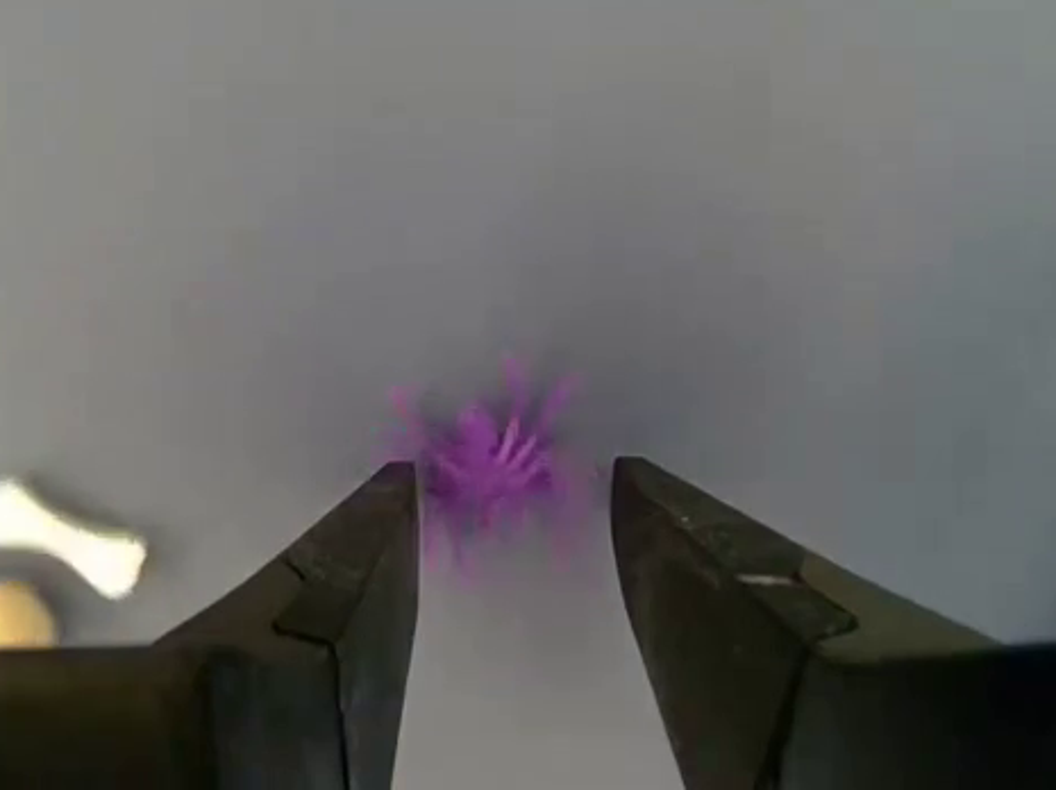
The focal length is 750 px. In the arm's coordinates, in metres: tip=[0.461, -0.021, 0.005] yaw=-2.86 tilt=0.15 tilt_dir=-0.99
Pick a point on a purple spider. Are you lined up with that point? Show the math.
Purple spider: pixel (491, 464)
Where the gripper would land: (516, 493)
Error right in the image ≈ -0.004 m
Error up in the image ≈ 0.004 m
Image right, in the arm's axes = (cos(yaw), sin(yaw)) = (cos(-2.86), sin(-2.86)) = (-0.961, -0.278)
Image up, in the arm's axes = (-sin(yaw), cos(yaw)) = (0.278, -0.961)
Move = error right × image right + error up × image up = -0.004 × (-0.961, -0.278) + 0.004 × (0.278, -0.961) = (0.005, -0.003) m
New position = tip + move = (0.461, -0.021) + (0.005, -0.003) = (0.466, -0.024) m
Distance to move = √(0.005² + (-0.003)²) = 0.006 m
Lined up (within 0.02 m)? 0.006 < 0.02, so yes
